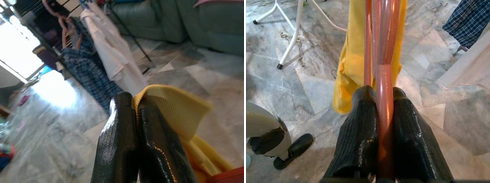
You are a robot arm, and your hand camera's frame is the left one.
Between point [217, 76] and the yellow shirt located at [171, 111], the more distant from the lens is point [217, 76].
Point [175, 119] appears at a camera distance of four inches.
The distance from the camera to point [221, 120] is thirty-three inches.
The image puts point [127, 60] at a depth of twenty-six inches.
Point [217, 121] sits thirty-four inches from the camera.
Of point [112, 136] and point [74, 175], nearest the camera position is point [112, 136].
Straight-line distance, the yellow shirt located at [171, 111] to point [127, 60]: twenty-two inches.
